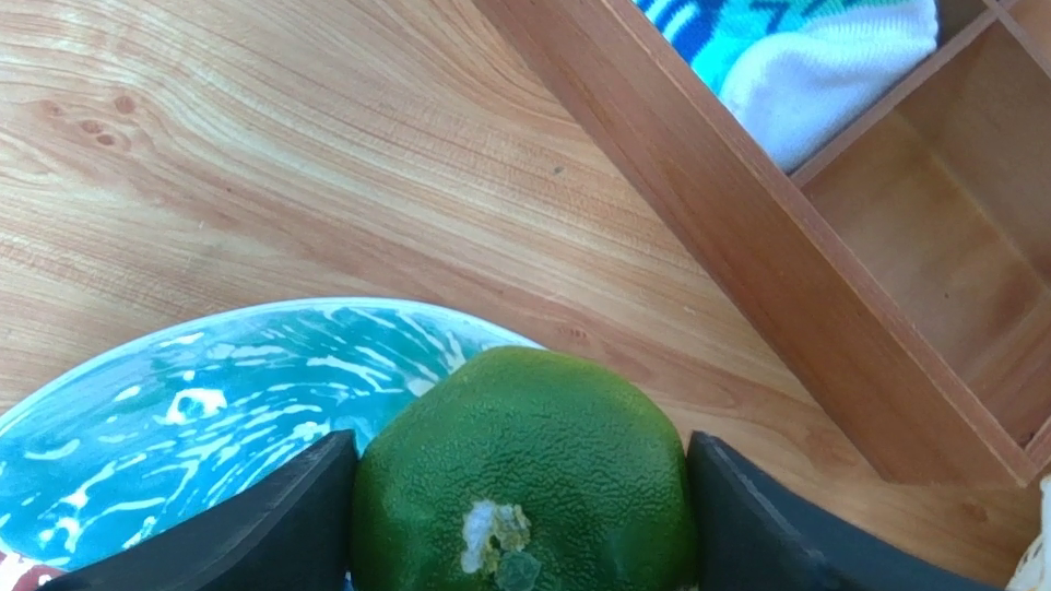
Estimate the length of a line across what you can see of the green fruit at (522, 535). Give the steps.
Real size ≈ 5.8 cm
Endpoints: (352, 530), (696, 541)
Size in the image = √((696 − 352)² + (541 − 530)²) = 344 px
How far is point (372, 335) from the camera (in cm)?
16.9
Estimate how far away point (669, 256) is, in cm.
21.2
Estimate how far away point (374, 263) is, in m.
0.198
